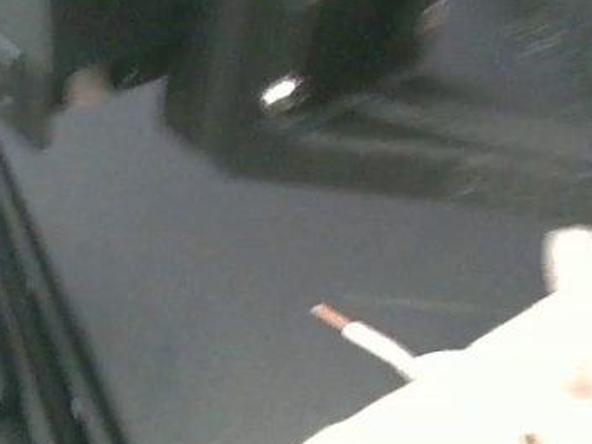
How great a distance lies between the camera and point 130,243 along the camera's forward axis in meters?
0.36

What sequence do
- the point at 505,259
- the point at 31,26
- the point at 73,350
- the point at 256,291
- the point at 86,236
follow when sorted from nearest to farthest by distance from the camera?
the point at 31,26, the point at 505,259, the point at 256,291, the point at 73,350, the point at 86,236

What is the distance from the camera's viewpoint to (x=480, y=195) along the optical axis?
0.10 metres

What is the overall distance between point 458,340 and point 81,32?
179mm

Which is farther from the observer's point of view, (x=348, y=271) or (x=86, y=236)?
(x=86, y=236)

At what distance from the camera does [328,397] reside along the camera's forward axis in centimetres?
25.2

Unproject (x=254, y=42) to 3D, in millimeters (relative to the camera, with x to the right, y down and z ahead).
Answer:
(-6, -27, 102)

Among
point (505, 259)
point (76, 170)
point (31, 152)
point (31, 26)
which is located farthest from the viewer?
point (31, 152)

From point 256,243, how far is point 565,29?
0.778 ft

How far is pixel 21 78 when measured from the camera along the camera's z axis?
0.338ft

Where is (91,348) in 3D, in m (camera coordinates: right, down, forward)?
(-0.103, 0.064, 0.328)

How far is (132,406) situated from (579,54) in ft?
0.85

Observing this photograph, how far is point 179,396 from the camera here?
28.6cm

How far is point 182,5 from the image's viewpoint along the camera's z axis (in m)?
0.11

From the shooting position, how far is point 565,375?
0.520 ft

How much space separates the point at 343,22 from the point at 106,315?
0.27 m

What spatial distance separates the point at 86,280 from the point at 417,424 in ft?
0.81

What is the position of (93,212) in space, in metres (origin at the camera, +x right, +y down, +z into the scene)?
(-0.117, -0.005, 0.387)

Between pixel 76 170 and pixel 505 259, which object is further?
pixel 76 170

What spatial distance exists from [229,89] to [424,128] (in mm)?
32

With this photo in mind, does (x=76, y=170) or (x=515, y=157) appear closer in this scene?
(x=515, y=157)

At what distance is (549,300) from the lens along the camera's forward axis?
0.18 metres

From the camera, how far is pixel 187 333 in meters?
0.30
